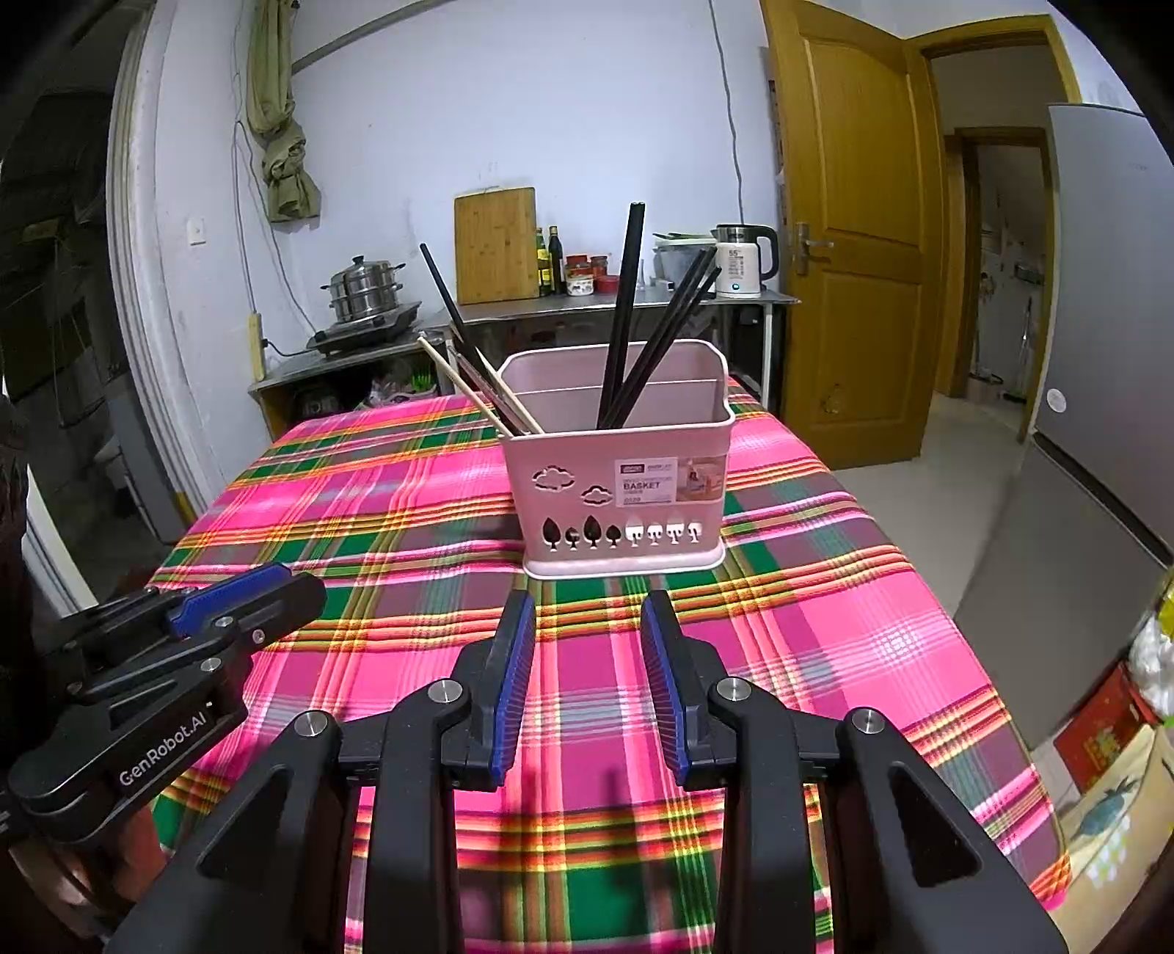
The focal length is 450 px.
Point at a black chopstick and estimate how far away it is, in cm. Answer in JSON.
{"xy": [625, 296], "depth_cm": 22.8}
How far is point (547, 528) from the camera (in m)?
0.305
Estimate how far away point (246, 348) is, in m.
1.165
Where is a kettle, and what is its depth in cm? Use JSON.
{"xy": [739, 260], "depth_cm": 118.8}
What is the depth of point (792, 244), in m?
1.236
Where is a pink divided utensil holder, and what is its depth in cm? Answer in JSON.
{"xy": [633, 498], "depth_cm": 28.9}
